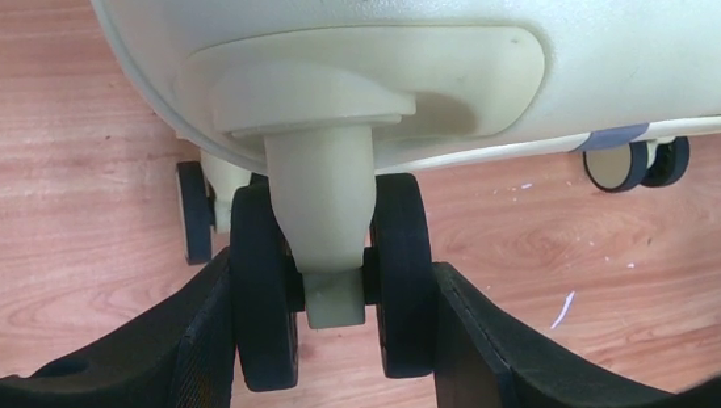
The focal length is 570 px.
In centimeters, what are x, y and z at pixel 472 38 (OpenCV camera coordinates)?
(2.1, -3.2, 10.9)

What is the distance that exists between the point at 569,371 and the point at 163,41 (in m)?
0.087

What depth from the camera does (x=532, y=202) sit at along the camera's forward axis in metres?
0.421

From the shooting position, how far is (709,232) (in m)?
0.487

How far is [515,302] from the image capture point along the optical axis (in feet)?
1.408

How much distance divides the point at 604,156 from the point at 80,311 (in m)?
0.362

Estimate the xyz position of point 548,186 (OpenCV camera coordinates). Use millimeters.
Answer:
(139, -13, 424)

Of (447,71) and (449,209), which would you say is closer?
(447,71)

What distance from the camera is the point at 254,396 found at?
37.1 centimetres

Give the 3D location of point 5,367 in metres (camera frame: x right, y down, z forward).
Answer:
(-0.201, 0.093, 0.318)

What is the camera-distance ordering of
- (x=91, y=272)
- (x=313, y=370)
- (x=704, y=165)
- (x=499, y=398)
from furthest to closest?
(x=704, y=165), (x=313, y=370), (x=91, y=272), (x=499, y=398)

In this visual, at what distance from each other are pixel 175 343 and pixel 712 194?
0.514 m

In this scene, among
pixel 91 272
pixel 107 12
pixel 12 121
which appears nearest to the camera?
pixel 107 12

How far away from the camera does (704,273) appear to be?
1.614ft

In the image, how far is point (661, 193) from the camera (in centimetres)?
46.1

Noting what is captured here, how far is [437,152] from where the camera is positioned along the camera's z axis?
0.146m

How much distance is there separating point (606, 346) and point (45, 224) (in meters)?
0.420

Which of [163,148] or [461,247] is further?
[461,247]

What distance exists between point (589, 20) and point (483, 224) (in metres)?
0.302

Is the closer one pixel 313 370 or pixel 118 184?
pixel 118 184

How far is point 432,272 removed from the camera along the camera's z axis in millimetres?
126

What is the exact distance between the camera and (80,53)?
1.005 feet

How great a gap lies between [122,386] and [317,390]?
13.34 inches
